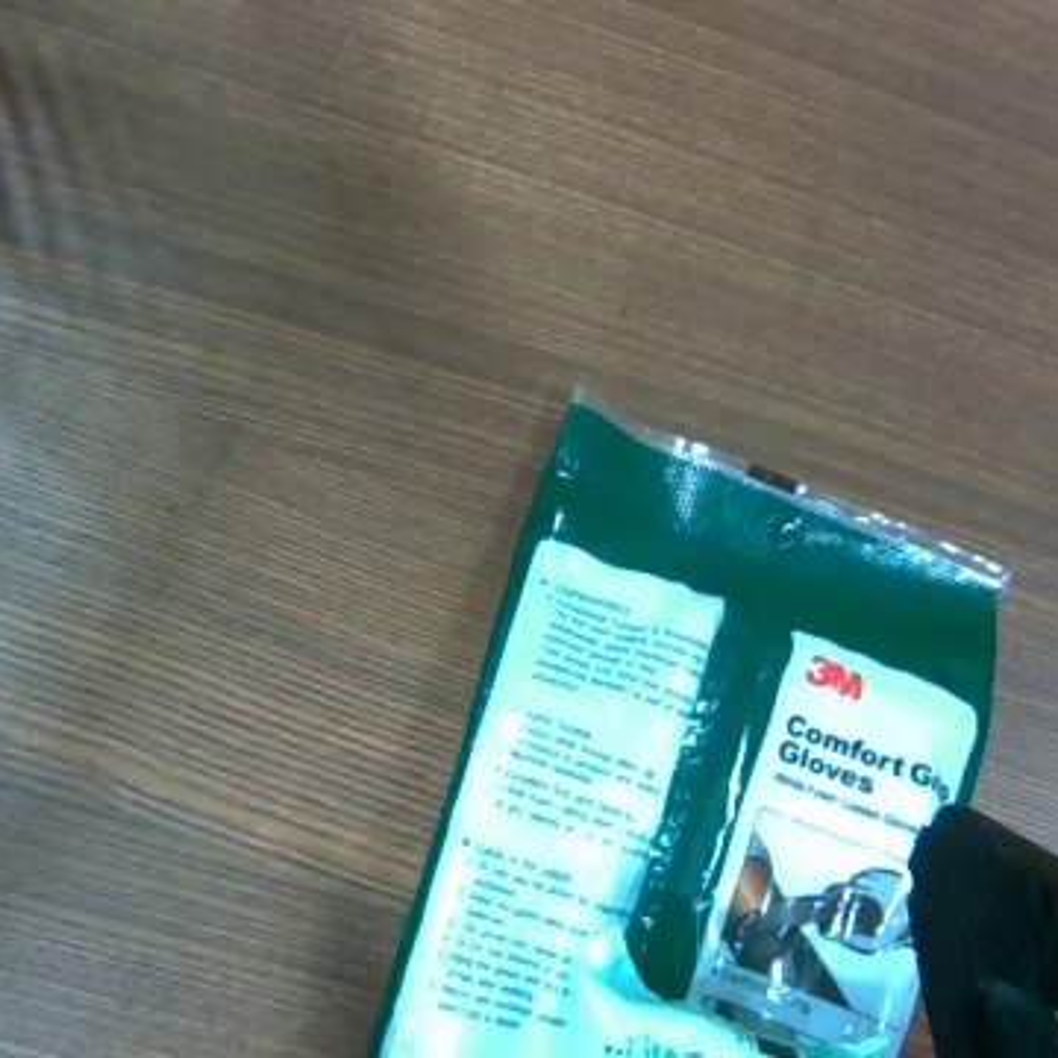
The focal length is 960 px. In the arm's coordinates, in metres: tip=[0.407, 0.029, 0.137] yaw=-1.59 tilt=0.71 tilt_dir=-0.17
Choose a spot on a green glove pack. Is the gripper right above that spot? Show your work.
Green glove pack: at (730, 724)
Spot straight below the gripper: (337, 806)
Error right in the picture ≈ 0.098 m
Error up in the picture ≈ 0.021 m
Picture right, in the arm's axes = (cos(yaw), sin(yaw)) = (cos(-1.59), sin(-1.59)) = (-0.019, -1.000)
Picture up, in the arm's axes = (-sin(yaw), cos(yaw)) = (1.000, -0.019)
Move = error right · picture right + error up · picture up = 0.098 · (-0.019, -1.000) + 0.021 · (1.000, -0.019) = (0.019, -0.098) m
Goal = tip + move = (0.407, 0.029) + (0.019, -0.098) = (0.426, -0.069) m
Length of the move = √(0.019² + (-0.098)²) = 0.100 m
Lined up (within 0.02 m)? 0.100 ≥ 0.02, so no
